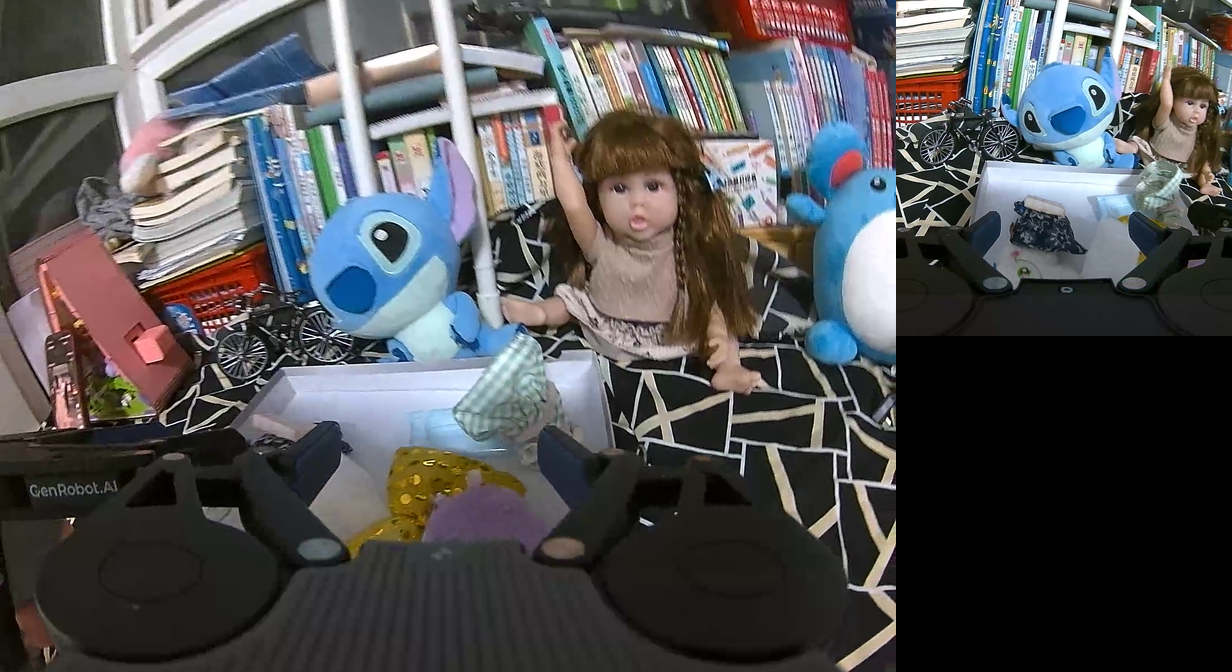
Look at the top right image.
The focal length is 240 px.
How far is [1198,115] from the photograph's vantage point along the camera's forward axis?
1.209 ft

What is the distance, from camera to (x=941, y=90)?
33.4 centimetres

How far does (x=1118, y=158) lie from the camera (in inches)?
15.05

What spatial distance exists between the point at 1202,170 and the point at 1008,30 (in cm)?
44.6

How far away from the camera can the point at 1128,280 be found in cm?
6.2

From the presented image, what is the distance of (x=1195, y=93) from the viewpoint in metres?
0.351

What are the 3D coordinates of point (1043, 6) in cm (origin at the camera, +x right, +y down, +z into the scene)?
(-3.7, -27.6, 33.8)

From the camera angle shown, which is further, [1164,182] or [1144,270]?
[1164,182]

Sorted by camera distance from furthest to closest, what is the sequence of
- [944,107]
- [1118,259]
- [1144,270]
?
[944,107], [1118,259], [1144,270]

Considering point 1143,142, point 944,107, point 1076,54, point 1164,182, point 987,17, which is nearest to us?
point 1164,182

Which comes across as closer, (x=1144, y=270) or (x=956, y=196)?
(x=1144, y=270)

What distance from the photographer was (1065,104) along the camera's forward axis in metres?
0.296

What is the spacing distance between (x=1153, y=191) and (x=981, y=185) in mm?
218

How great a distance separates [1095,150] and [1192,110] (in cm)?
19.5

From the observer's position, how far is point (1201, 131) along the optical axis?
0.401 metres

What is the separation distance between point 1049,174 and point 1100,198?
0.083 m

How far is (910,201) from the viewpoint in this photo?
268 mm

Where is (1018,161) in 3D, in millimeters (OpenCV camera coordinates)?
(-80, -12, 408)

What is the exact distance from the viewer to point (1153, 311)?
0.158 feet

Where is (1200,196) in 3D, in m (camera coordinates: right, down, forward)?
(0.268, 0.058, 0.409)

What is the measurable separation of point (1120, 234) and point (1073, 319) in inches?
6.88

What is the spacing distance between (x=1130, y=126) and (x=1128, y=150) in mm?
95
